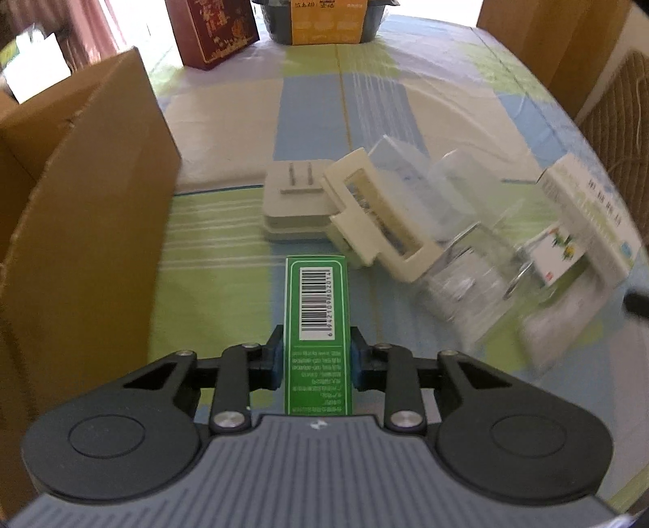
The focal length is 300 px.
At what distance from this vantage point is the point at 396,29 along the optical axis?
0.404m

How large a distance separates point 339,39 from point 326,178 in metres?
0.327

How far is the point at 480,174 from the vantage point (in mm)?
248

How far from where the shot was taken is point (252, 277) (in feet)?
0.686

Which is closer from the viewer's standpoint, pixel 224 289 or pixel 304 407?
pixel 304 407

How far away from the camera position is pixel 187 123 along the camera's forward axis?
0.287m

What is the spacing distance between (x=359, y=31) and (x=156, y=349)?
1.490ft

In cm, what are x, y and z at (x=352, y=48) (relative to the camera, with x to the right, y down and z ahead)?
(5.0, -30.5, 35.8)

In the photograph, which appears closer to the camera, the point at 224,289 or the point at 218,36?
the point at 224,289

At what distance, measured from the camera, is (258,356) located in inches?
4.17

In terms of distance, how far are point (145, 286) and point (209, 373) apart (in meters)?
0.130

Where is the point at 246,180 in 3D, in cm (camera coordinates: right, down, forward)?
(-6.1, -6.7, 24.8)

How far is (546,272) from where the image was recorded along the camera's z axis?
0.180 meters

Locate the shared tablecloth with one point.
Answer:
[227,227]

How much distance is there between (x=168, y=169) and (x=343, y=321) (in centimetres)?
20.1

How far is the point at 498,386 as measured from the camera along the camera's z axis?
0.234 feet

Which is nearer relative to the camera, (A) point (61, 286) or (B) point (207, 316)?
(A) point (61, 286)

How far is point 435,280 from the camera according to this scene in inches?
7.13
